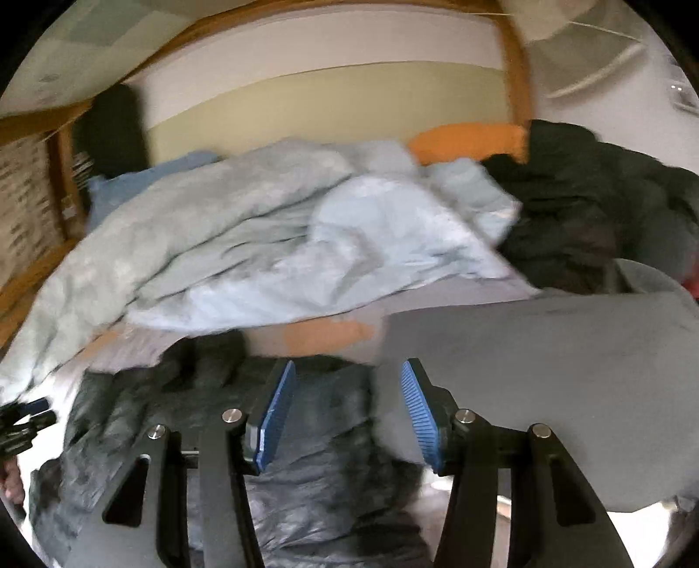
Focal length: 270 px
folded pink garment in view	No.
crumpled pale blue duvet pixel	(262, 245)
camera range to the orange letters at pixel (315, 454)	Not in view.
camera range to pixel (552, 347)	146 millimetres.
